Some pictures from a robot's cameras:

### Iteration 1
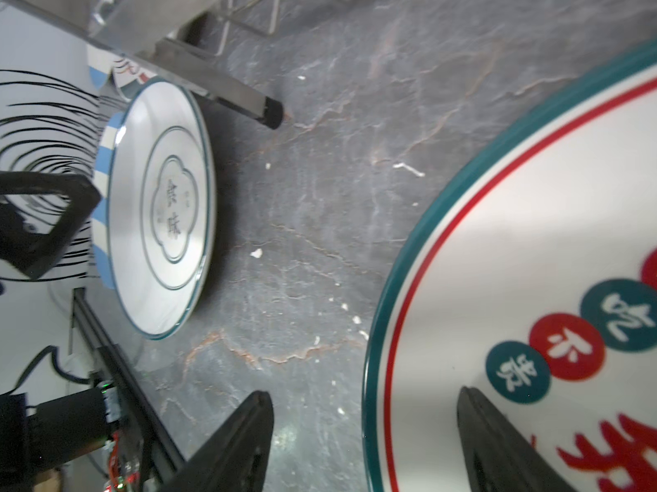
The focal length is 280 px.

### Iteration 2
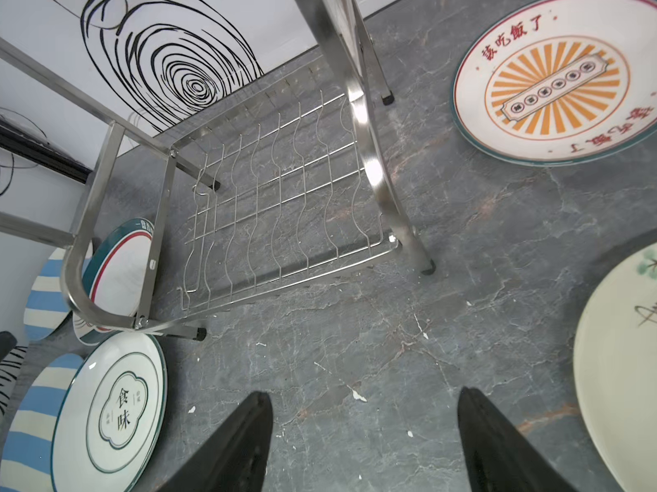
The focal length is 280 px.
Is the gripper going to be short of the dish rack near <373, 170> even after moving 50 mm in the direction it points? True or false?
True.
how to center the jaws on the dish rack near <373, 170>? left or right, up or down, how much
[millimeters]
Before approaching the dish rack near <373, 170>, the arm must first move 8 mm right and 50 mm up.
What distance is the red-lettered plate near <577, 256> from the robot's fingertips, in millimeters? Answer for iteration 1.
Distance from the claw tips to the red-lettered plate near <577, 256> is estimated at 80 mm.
